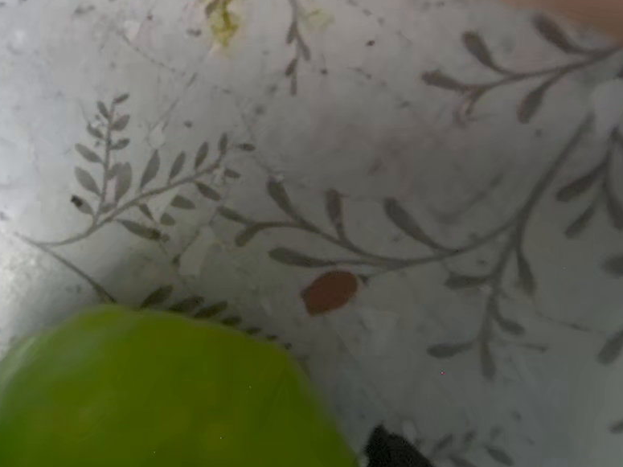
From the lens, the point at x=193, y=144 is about 98 mm away.
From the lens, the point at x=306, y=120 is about 100 mm away.
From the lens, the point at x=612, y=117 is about 108 mm away.
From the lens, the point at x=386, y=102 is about 101 mm away.
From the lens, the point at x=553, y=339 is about 119 mm away.
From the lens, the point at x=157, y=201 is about 100 mm away.
